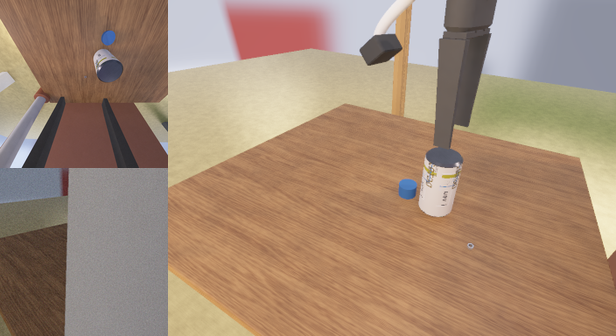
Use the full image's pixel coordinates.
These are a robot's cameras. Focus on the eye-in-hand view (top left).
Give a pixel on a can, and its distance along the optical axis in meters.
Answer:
(107,66), 0.161 meters

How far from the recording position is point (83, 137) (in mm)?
481

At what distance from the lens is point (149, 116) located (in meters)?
1.801

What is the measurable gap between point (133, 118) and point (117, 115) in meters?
0.124

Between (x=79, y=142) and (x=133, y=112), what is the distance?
1.708ft

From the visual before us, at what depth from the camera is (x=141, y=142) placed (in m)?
0.445

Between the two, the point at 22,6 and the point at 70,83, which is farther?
the point at 70,83

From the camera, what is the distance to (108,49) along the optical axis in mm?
247

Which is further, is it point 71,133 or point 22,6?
point 71,133

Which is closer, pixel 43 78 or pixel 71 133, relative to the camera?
pixel 43 78

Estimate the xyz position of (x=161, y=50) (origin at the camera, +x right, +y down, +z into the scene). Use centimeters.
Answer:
(28.0, -12.3, 24.3)

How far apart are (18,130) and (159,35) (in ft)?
1.954

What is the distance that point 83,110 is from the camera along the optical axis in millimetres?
643

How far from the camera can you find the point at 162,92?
1.224 ft

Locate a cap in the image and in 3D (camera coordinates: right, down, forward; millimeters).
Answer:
[108, 37], at (74, -141, 204)

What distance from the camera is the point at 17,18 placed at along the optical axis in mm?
203

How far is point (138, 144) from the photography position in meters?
0.441

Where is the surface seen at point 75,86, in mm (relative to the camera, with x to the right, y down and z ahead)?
(-48, 14, 366)

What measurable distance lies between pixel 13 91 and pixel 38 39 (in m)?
1.701
